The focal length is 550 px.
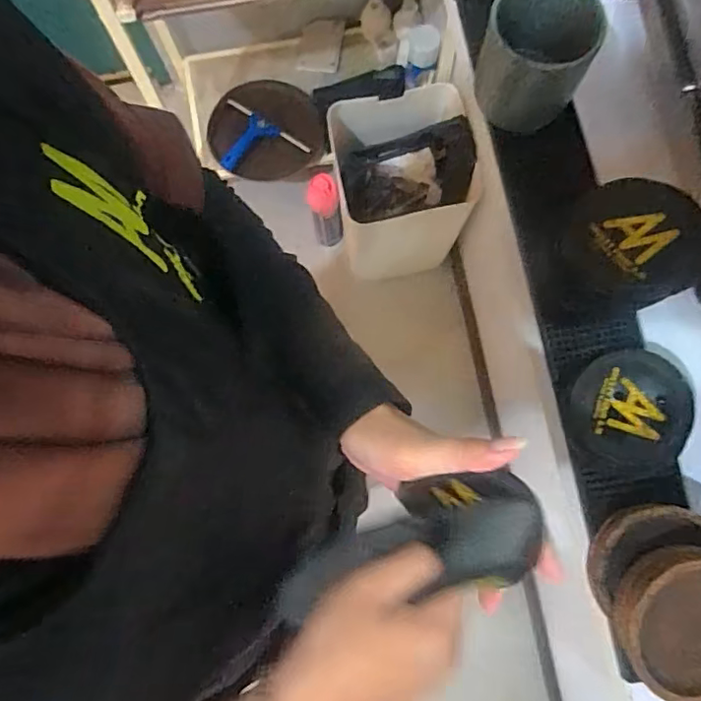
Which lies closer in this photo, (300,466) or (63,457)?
(63,457)

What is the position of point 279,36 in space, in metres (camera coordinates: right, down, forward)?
(-0.176, -0.774, 1.355)

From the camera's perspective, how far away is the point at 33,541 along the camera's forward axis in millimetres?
167

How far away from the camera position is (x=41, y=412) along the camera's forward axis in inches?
6.51

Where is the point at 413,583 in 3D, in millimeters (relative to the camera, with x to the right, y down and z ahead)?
(31, 116, 274)

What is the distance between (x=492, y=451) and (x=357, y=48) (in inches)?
52.28

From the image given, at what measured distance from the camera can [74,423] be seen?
172 mm

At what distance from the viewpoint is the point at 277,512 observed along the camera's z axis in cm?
35.9

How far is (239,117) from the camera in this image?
1327 millimetres

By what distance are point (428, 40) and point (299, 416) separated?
1099 millimetres

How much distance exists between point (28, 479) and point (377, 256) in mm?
1259

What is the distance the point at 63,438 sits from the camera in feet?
0.558

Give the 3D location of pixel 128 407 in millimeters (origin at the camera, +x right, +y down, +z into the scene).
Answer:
(-76, 19, 187)

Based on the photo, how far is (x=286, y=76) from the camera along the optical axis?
139.1 centimetres

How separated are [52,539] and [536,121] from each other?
48.2cm

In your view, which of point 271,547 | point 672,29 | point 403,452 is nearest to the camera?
point 403,452

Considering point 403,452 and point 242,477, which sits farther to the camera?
point 242,477

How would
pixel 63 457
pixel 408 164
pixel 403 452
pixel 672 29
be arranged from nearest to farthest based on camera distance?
pixel 63 457
pixel 403 452
pixel 672 29
pixel 408 164

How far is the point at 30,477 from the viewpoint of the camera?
0.533ft

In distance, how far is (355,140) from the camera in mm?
1180

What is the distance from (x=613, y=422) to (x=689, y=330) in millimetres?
112

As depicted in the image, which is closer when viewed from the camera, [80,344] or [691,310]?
[80,344]

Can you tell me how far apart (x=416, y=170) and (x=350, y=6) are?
44.6 centimetres
